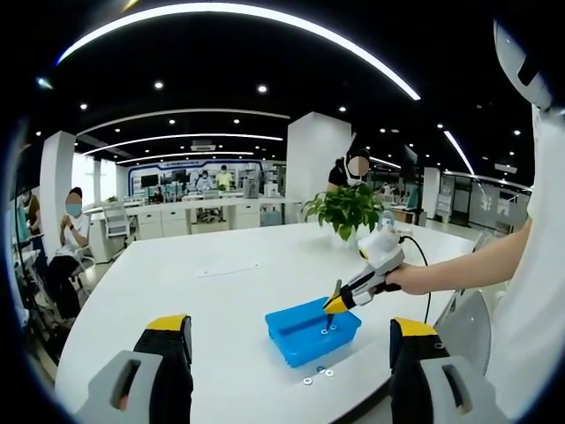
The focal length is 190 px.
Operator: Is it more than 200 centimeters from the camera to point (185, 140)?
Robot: Yes
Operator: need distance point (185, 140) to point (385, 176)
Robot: 621 centimeters
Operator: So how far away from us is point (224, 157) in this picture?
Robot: 536 centimeters
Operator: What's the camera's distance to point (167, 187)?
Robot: 435 centimeters
